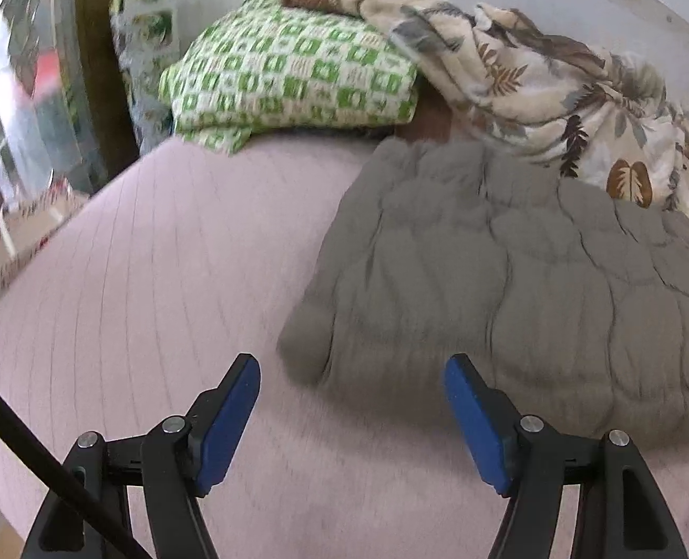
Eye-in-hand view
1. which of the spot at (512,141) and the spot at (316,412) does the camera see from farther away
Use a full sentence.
As for the spot at (512,141) and the spot at (316,412), the farther away is the spot at (512,141).
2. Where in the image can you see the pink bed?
(156,279)
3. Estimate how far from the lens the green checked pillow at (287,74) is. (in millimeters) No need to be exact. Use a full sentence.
The camera is separated from the green checked pillow at (287,74) by 451 mm.
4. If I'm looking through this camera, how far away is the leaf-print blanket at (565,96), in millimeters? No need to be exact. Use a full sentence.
The leaf-print blanket at (565,96) is at a depth of 422 mm.
